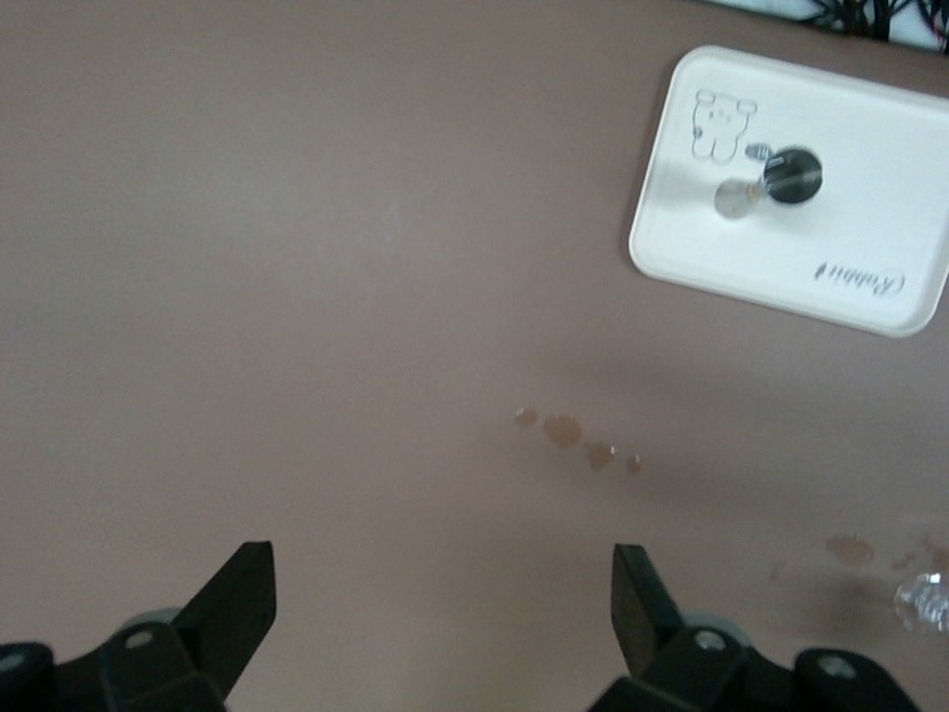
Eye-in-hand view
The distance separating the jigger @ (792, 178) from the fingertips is 441 mm.
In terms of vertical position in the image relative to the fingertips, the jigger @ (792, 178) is further up.
